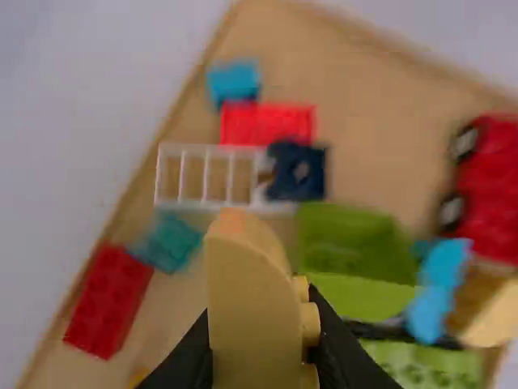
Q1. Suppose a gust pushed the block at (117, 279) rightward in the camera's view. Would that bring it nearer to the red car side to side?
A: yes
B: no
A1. A

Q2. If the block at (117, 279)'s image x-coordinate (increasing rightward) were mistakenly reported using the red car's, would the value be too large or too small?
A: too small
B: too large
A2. B

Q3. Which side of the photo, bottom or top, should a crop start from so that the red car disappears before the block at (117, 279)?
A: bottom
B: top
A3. B

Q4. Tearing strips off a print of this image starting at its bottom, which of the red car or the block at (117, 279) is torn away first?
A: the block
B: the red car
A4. A

